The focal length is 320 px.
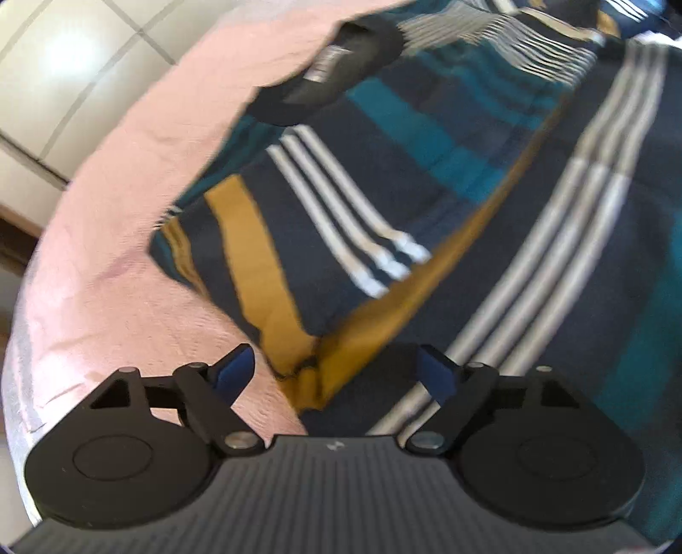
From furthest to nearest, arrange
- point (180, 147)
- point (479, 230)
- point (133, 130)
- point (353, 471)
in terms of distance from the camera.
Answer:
point (133, 130) → point (180, 147) → point (479, 230) → point (353, 471)

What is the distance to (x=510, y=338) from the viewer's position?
12.4 centimetres

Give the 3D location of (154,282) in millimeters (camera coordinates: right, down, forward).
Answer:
(-173, 6, 259)

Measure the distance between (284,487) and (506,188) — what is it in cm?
16.2

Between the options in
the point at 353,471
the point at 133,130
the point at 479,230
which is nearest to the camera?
the point at 353,471

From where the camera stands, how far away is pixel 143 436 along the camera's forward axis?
54 millimetres

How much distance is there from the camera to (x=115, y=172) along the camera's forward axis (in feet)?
1.524

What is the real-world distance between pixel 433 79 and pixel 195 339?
0.257m

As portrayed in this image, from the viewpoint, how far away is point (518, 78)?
0.541 feet

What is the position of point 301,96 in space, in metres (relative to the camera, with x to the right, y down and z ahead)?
(-0.037, -0.169, 0.261)

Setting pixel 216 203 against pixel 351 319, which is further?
pixel 216 203

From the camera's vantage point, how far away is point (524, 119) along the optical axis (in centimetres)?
15.2

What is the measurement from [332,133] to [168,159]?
0.284m

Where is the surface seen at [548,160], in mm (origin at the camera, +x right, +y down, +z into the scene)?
(116, -64, 140)

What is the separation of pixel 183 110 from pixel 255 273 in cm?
43.2

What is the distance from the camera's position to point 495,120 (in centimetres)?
15.9

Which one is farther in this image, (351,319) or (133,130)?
(133,130)

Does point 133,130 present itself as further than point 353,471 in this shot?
Yes

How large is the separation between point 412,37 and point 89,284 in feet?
1.595

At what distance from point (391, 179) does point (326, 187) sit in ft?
0.139

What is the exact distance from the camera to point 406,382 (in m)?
0.138

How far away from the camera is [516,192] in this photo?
143 millimetres

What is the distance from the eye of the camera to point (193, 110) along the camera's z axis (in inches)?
16.11
